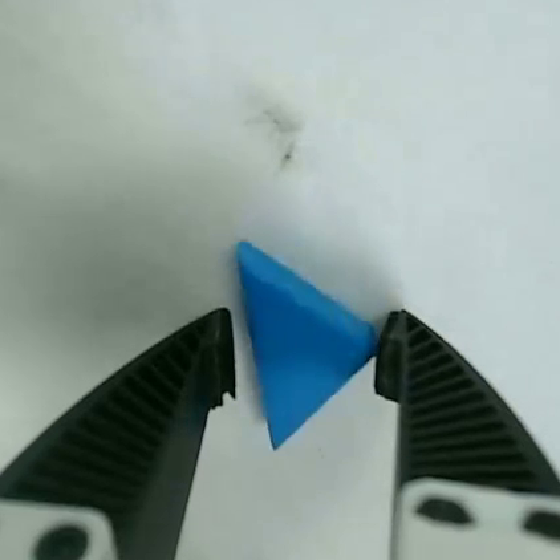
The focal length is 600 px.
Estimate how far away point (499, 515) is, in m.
0.075
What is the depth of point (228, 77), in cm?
11.6
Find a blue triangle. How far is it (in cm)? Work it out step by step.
Pixel: (299, 339)
Opposite edges: (251, 346), (371, 324)
Apparent size = √((371 − 251)² + (346 − 324)²) = 122 px
Real size ≈ 2.7 cm
Distance from the camera = focal length × real size / apparent size = 600 × 2.7 / 122 = 13.3 cm
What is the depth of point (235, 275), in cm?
13.5
